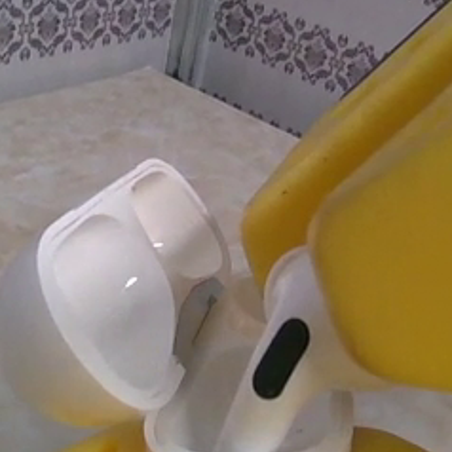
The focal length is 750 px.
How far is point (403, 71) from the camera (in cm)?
9.5
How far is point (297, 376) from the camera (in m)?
0.077
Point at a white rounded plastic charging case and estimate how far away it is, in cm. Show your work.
Pixel: (84, 312)
Edges: (57, 220), (173, 394)
Apparent size = sqrt((173 - 57)**2 + (394 - 220)**2) = 209 px
True size ~ 2.6 cm
Distance = focal length * true size / apparent size = 750 * 2.6 / 209 = 9.3 cm
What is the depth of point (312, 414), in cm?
8.2
